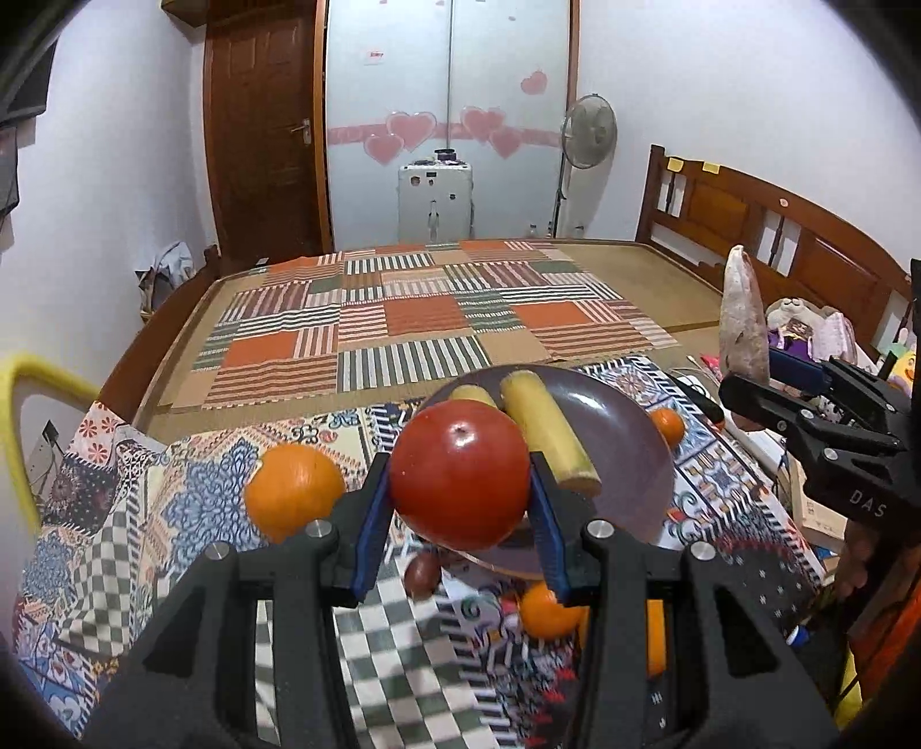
The true width of the tomato at 459,461 is 0.042 m.
Along the camera's viewing axis, the dark brown plate is 0.256 m out.
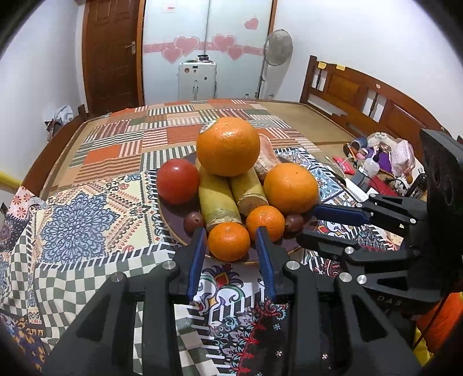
Along the camera's viewing axis, the cloth at 102,205 is 0.197 m out.
